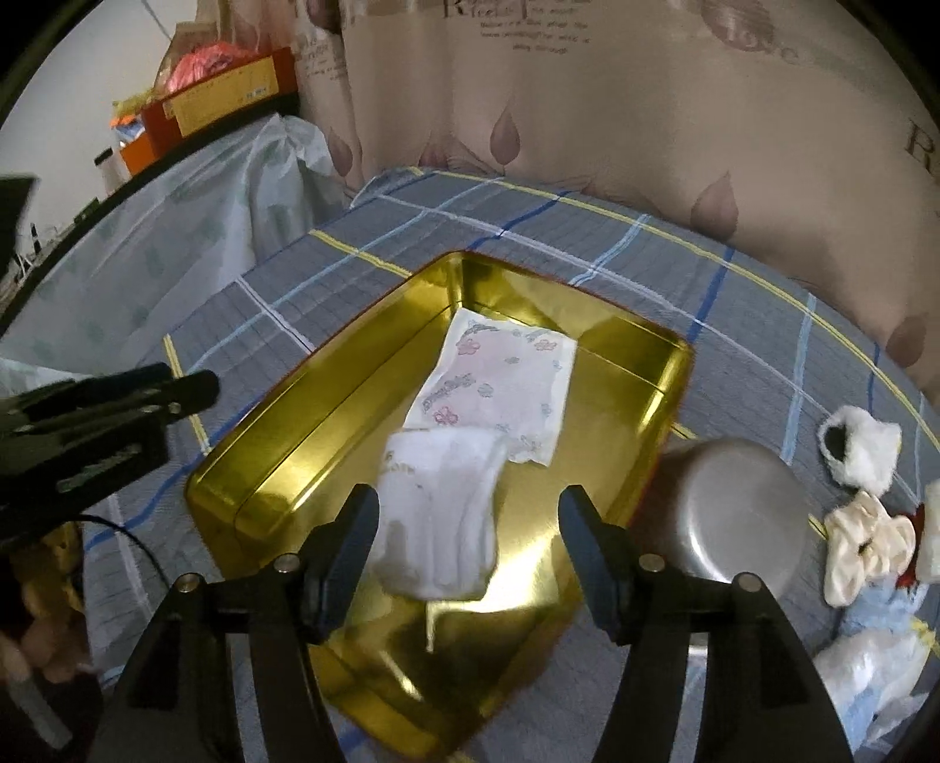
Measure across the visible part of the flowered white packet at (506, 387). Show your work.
Actual size ≈ 8.1 cm
Opposite edges: (436, 365), (565, 407)
Size in pixels = √((565 − 436)² + (407 − 365)²) = 136 px
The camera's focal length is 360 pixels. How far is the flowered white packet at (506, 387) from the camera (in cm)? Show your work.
Depth = focal length × actual size ÷ size in pixels = 360 × 8.1 ÷ 136 = 21.4 cm
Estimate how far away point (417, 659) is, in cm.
13.4
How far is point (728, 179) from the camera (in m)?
0.237
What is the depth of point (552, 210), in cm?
36.0
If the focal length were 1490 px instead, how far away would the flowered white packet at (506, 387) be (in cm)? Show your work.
Depth = focal length × actual size ÷ size in pixels = 1490 × 8.1 ÷ 136 = 88.7 cm
